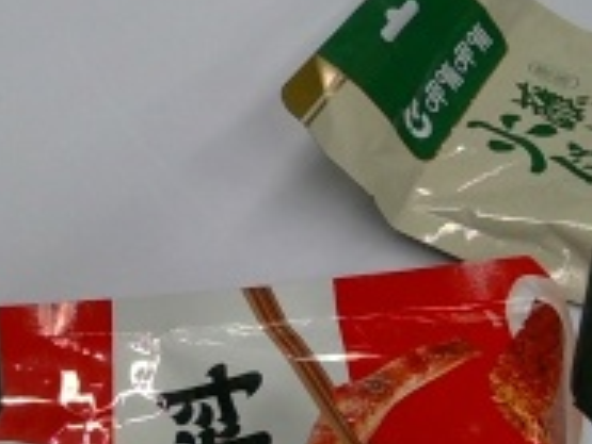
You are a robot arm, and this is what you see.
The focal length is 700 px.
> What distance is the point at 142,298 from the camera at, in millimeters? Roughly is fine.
181
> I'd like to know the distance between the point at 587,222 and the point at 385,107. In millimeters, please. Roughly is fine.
65
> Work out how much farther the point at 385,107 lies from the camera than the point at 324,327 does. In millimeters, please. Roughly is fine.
44
